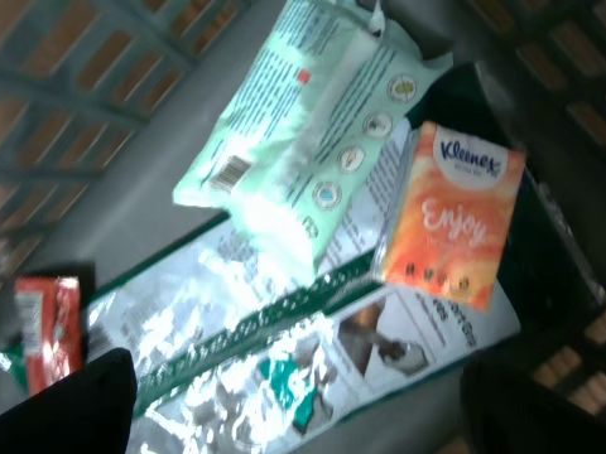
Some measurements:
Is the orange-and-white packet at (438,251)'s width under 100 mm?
yes
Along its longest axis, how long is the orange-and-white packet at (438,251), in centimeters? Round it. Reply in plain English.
The physical length of the orange-and-white packet at (438,251) comes to roughly 7 cm.
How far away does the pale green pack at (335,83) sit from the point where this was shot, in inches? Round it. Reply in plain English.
The camera sees the pale green pack at (335,83) at a depth of 7 in.
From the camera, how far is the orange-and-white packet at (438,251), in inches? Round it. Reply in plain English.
The estimated depth of the orange-and-white packet at (438,251) from the camera is 7 in.
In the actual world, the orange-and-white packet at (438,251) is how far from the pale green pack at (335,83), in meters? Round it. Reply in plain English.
Measured point to point, the orange-and-white packet at (438,251) and the pale green pack at (335,83) are 0.09 m apart.
